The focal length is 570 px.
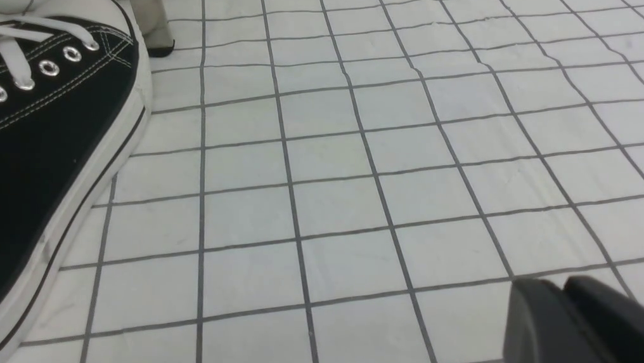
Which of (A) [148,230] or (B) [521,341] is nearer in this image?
(B) [521,341]

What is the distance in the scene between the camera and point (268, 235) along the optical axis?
288 millimetres

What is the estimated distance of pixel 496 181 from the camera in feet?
1.020

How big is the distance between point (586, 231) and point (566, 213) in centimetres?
1.4

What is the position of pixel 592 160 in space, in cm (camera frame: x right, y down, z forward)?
(14.9, -1.1, 32.1)

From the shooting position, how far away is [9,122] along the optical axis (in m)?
0.258

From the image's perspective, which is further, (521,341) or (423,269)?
(423,269)

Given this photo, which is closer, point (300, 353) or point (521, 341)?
point (521, 341)

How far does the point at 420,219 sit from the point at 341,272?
0.052 m

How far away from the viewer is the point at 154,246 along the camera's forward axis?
28.6 centimetres

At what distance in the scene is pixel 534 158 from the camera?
1.061 ft

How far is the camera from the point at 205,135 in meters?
0.349

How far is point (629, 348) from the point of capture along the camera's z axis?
0.309ft

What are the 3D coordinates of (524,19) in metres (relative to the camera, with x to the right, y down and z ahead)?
(0.153, -0.122, 0.438)

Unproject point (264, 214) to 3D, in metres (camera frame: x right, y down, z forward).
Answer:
(-0.030, 0.017, 0.300)

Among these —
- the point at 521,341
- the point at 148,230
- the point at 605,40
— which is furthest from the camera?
the point at 605,40

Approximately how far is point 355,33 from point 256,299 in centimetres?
24.6

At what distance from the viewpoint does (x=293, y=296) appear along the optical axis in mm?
261

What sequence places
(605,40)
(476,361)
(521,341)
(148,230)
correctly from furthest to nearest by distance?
(605,40) → (148,230) → (476,361) → (521,341)

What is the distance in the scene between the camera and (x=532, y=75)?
0.382 meters

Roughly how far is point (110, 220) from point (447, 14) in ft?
0.975

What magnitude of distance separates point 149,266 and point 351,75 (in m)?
0.192
